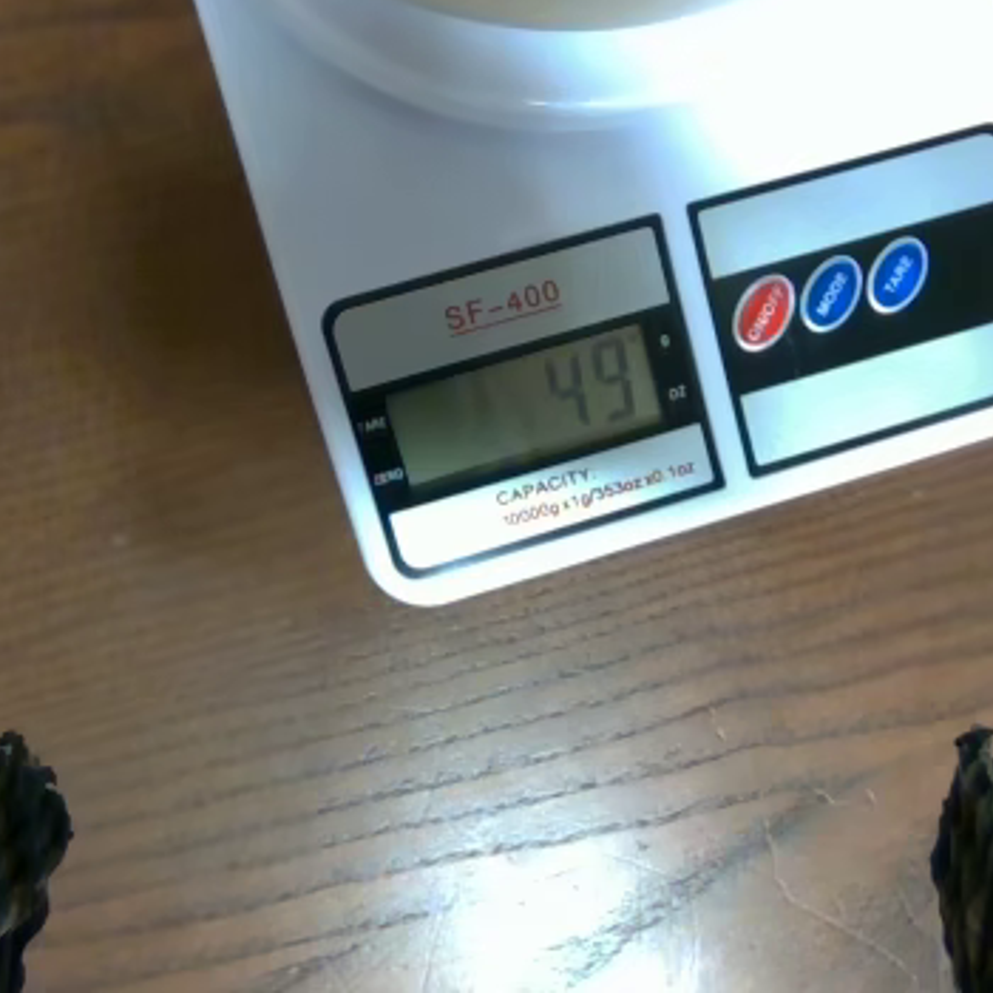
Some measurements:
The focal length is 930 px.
(1) If the jaws kept going straight ahead, would they pass within 1 inch of the scale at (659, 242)? Return a boolean.
Solution: False
(2) camera to the scale distance pls
Answer in inches. Roughly is fine.
Solution: 7
